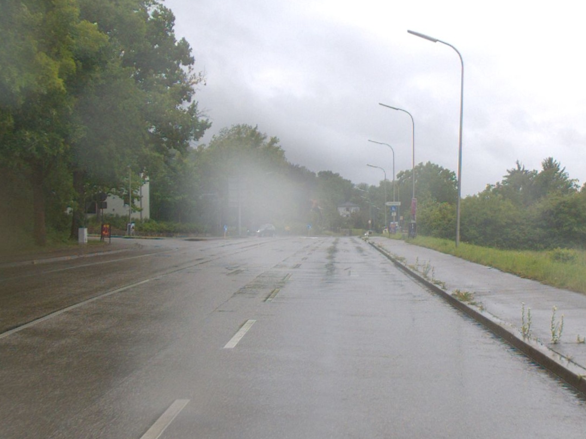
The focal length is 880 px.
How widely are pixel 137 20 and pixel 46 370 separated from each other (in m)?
35.6

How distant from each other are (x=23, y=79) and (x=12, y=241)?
733 inches

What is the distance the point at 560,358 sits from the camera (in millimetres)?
10046

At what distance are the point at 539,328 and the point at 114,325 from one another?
19.5 ft

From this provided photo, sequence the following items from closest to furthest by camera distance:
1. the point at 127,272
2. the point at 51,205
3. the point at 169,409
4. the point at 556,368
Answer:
1. the point at 169,409
2. the point at 556,368
3. the point at 127,272
4. the point at 51,205

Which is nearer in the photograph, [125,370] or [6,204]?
[125,370]

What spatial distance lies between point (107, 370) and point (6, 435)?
281 centimetres

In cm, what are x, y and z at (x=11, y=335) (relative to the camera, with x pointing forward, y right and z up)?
(1157, -360, -141)

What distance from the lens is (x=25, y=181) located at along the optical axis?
50.0 m

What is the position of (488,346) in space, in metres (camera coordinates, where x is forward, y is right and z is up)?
(10.58, 2.38, -1.48)

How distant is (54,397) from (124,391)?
0.58m

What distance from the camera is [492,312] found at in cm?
1356

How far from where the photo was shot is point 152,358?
964 centimetres

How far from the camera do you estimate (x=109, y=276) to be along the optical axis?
2305cm

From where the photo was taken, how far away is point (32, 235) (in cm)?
4329

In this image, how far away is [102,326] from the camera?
40.7 ft

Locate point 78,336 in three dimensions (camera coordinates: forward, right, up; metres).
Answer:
(11.39, -2.72, -1.42)

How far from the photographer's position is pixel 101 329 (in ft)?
39.8

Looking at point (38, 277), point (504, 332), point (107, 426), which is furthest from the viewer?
point (38, 277)

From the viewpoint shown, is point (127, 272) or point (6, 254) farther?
point (6, 254)

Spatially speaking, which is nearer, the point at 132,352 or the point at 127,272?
the point at 132,352

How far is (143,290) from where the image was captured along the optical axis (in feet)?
61.4

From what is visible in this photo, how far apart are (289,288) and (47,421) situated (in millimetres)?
12629
